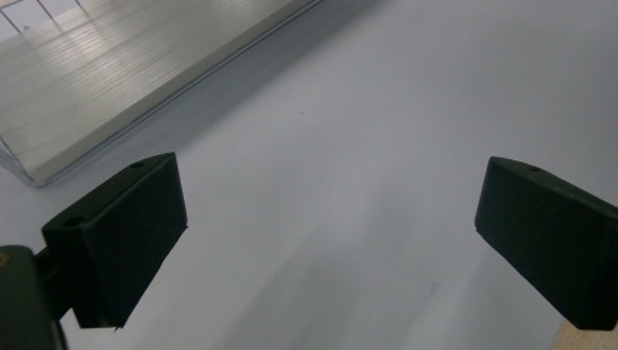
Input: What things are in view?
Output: Two black gripper fingers, a pale ridged panel-like object, a white surface, a bit of light brown material
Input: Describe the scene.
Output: Two black gripper fingers are open above a mostly bare white or grey surface. A pale, ridged object with a clear-looking edge lies at the upper left, with some dark lines on white beyond it. A small patch of light brown material shows in the bottom right corner.
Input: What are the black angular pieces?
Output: They are the two fingers of the gripper.
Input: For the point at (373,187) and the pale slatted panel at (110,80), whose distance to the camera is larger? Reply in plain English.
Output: Measured from the camera, the farther of the point at (373,187) and the pale slatted panel at (110,80) is the pale slatted panel at (110,80).
